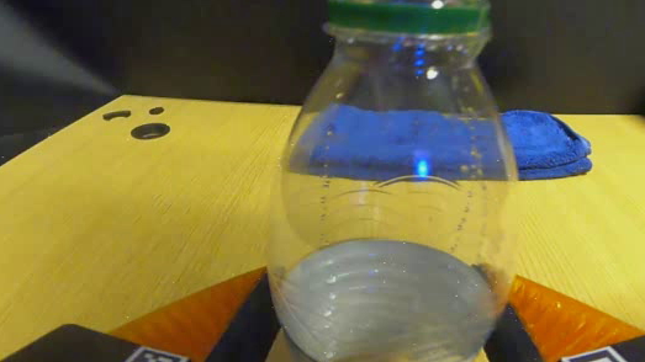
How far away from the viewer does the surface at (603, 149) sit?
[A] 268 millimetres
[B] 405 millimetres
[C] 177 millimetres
[B] 405 millimetres
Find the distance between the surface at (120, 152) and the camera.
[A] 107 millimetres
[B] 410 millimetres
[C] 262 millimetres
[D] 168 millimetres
[B] 410 millimetres
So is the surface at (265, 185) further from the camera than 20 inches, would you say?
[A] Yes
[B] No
[B] No
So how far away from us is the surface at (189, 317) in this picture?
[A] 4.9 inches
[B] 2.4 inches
[A] 4.9 inches
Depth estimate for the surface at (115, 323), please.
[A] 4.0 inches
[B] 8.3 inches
[B] 8.3 inches
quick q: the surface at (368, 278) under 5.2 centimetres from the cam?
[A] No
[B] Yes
[A] No
